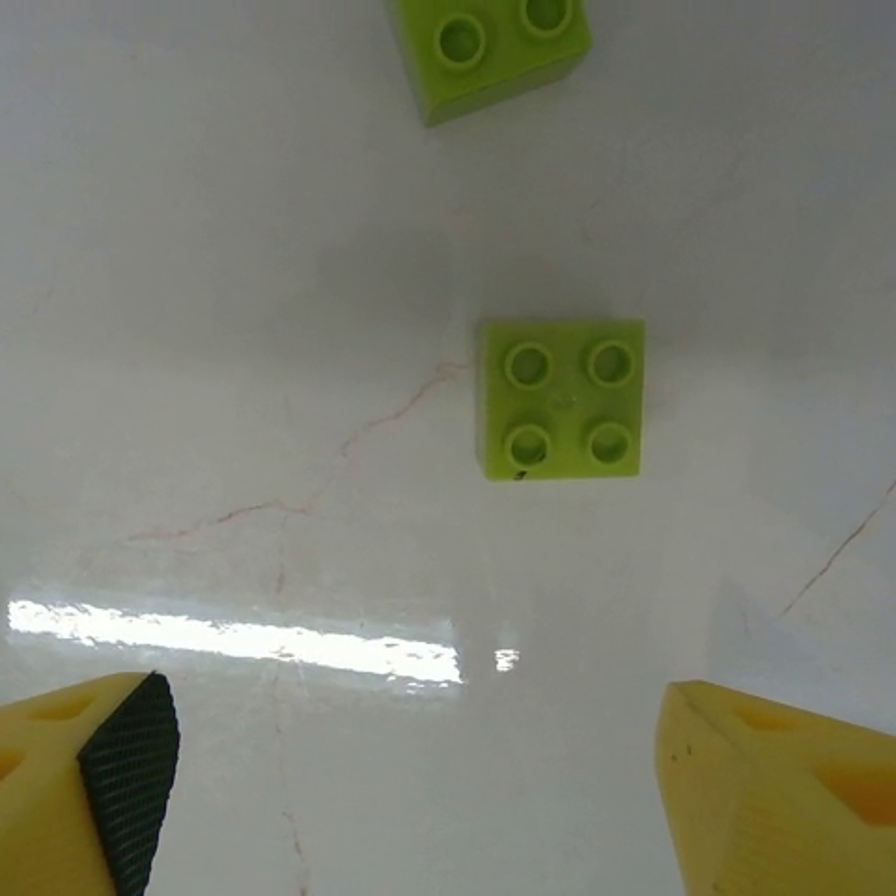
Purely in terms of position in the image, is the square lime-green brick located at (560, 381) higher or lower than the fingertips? Higher.
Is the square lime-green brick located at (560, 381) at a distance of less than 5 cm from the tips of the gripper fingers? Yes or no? No.
